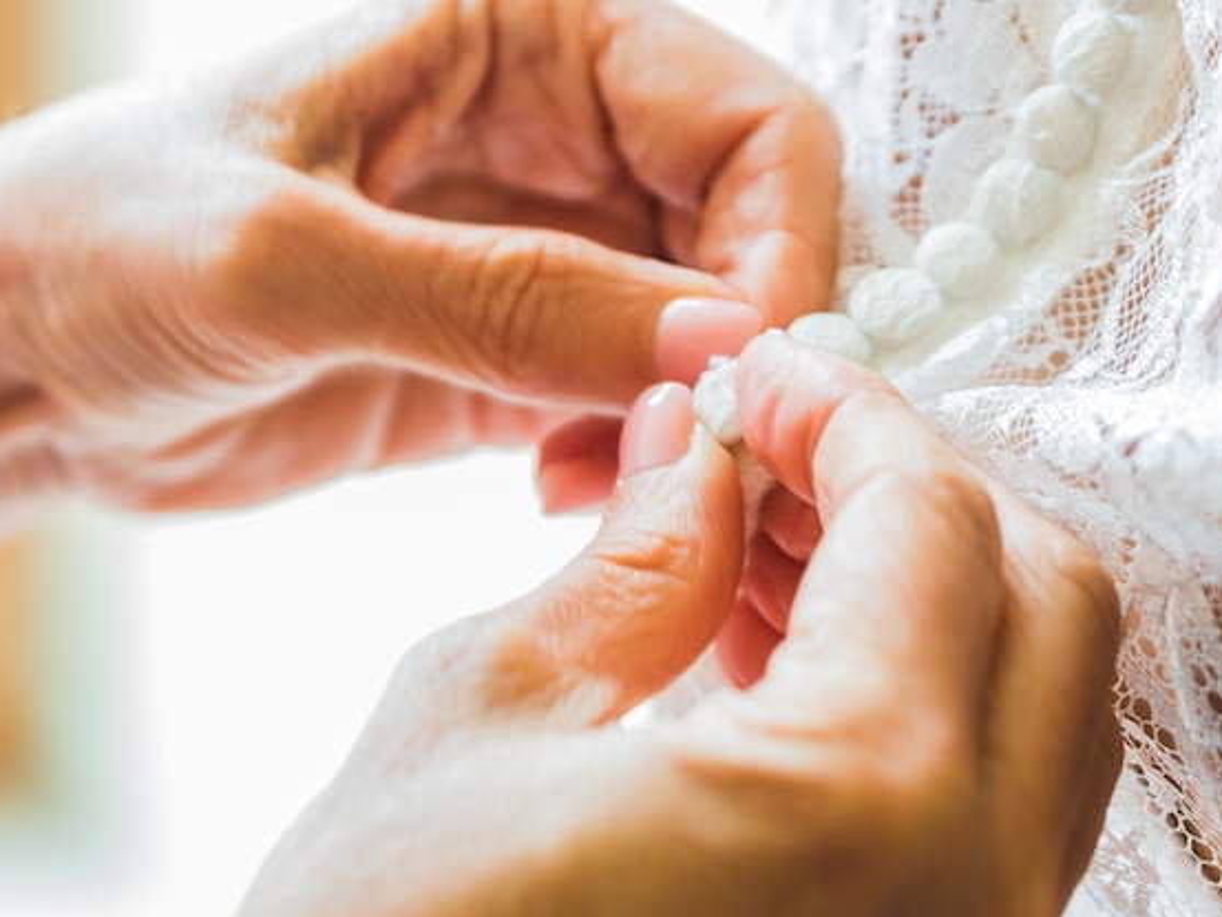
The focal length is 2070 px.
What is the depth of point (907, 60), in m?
0.245
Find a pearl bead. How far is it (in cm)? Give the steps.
Location: (893, 306)
Opposite edges: (849, 308), (944, 301)
Size in the image = √((944 − 849)² + (308 − 301)²) = 95 px
Physical size ≈ 1.1 cm
Depth = focal length × physical size / size in the image = 2070 × 1.1 / 95 = 24.0 cm
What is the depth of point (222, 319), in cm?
26.3
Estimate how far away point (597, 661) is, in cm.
19.7
